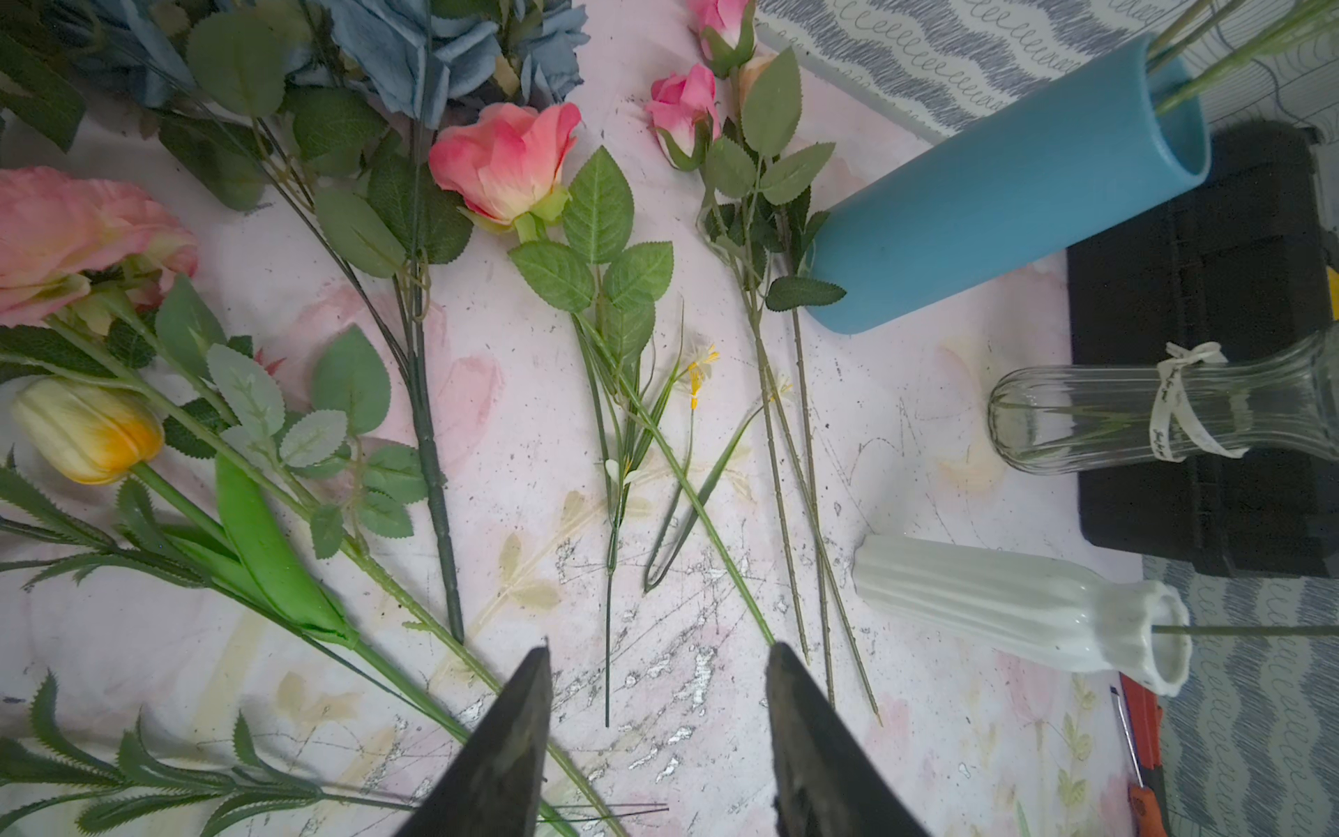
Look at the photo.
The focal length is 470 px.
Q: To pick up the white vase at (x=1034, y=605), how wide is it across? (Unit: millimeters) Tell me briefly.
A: About 56 mm.
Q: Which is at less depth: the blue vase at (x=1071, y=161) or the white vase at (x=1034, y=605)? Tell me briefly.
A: The blue vase is nearer the lens.
